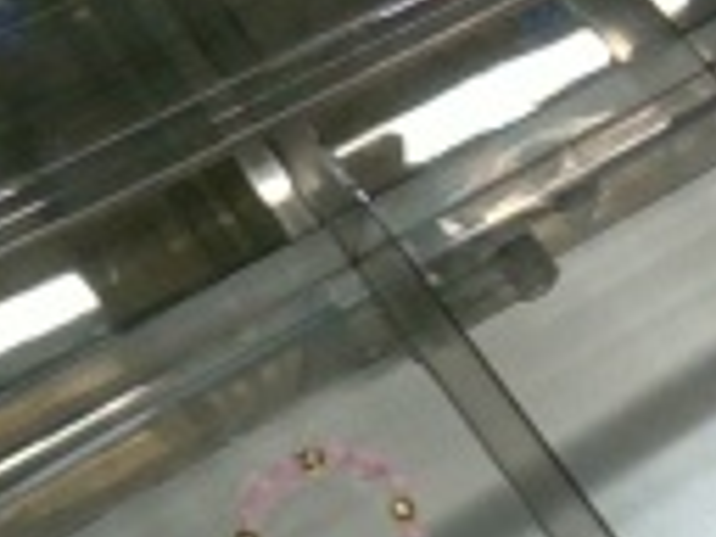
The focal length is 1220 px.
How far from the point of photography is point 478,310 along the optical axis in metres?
0.254

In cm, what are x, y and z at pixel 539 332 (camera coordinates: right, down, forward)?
(3.8, 1.3, 26.2)

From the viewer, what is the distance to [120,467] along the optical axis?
0.766 feet

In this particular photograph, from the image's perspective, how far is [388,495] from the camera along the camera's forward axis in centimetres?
16.7

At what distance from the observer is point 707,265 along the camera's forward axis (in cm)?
27.2

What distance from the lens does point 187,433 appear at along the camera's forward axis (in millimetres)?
239

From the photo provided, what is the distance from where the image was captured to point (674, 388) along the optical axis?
258 mm

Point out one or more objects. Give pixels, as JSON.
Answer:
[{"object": "box", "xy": [349, 19]}]

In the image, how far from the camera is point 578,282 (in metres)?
0.268

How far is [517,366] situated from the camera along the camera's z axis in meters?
0.257
